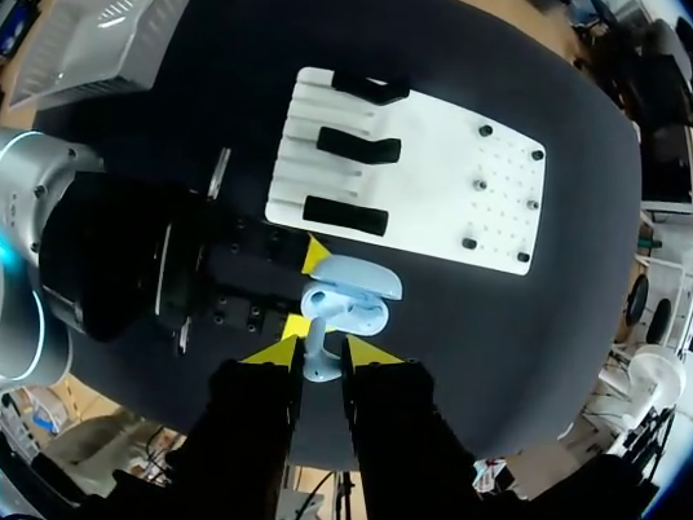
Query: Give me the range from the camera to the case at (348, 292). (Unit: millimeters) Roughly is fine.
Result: 146 mm
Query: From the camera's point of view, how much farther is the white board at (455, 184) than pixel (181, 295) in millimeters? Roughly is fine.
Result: 116 mm
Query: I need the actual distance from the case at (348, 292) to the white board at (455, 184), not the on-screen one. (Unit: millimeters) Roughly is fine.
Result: 175 mm
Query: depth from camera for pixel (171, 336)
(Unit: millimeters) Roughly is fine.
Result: 259 mm
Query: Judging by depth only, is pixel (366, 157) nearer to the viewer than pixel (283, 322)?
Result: no
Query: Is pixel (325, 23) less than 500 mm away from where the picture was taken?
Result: yes
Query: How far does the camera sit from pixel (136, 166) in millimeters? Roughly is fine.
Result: 223 mm
